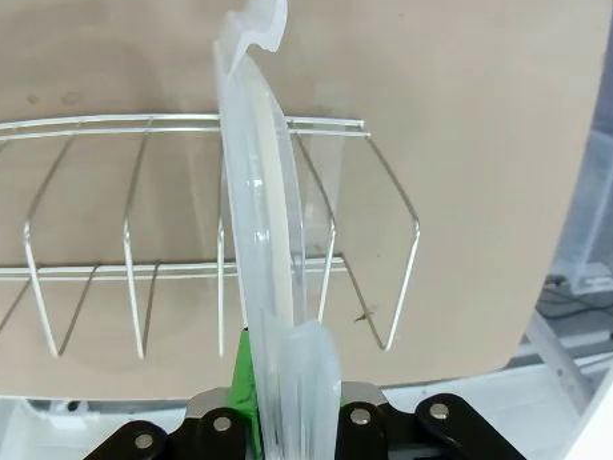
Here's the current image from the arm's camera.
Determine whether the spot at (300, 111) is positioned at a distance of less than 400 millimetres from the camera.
Yep
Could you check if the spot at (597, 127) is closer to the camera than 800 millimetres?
Nope
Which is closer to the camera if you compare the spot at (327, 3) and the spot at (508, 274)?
The spot at (327, 3)
